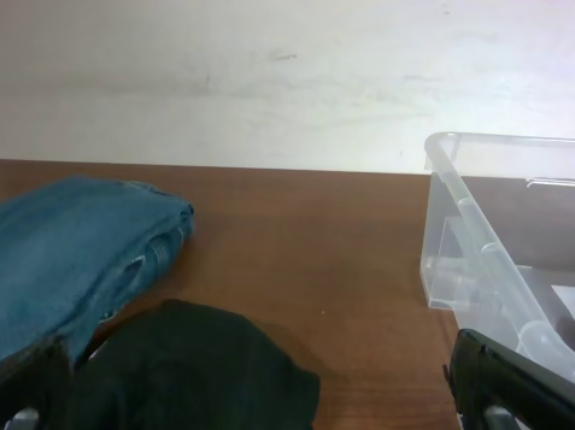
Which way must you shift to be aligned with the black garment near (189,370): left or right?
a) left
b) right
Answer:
a
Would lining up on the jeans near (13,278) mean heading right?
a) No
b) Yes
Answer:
a
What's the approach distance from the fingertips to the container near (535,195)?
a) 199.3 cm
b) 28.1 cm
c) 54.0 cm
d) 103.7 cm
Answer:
b
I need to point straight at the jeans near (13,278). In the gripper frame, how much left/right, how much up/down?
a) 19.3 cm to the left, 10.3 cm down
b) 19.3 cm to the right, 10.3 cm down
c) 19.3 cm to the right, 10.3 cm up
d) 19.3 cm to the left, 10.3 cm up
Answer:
a
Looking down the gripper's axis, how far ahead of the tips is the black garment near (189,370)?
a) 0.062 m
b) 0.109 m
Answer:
b
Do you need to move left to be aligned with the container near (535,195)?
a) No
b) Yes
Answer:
a
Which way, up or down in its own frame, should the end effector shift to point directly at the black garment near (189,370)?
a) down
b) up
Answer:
a
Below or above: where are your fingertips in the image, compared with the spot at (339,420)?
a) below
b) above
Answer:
b
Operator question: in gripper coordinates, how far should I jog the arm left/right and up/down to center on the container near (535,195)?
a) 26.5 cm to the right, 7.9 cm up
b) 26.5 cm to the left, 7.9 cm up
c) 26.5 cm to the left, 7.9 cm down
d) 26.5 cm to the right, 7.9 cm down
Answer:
d
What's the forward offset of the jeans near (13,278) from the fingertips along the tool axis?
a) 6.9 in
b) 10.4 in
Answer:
a
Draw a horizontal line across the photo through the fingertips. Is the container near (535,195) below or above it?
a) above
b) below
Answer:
a
